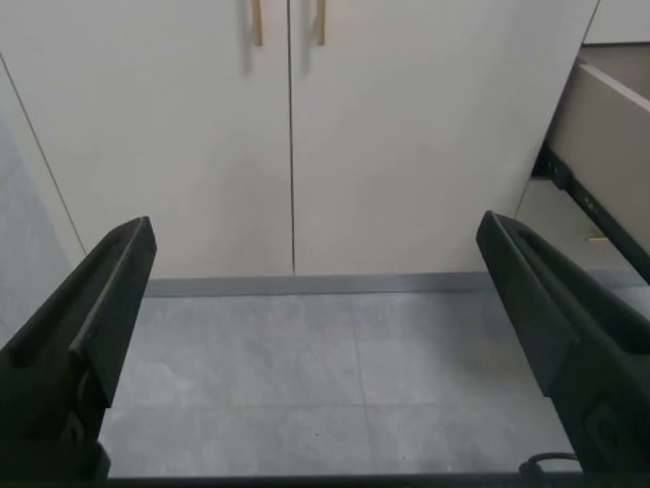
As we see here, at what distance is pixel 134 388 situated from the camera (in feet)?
2.665

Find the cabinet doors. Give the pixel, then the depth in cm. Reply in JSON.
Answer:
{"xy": [282, 122], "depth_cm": 67.8}

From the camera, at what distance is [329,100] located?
66.2cm

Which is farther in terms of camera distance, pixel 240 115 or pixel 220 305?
pixel 220 305

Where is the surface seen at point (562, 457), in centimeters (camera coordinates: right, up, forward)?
(40.0, -36.2, 77.2)

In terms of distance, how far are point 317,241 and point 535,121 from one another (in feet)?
1.360

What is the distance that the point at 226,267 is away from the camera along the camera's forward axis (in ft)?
2.876

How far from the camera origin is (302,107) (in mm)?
664

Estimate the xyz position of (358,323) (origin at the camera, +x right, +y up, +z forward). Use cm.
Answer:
(6.9, -17.3, 96.7)

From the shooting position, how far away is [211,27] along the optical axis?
0.573 m

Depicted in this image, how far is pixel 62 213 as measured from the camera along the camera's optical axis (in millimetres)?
743

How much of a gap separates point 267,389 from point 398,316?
1.093 ft

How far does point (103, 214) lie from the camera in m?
0.756

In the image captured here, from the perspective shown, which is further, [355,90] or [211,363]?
[211,363]

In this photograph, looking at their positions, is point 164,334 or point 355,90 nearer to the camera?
point 355,90

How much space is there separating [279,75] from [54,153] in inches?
15.05

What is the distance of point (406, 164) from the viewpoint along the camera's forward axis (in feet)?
2.470

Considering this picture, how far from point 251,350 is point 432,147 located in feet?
1.727
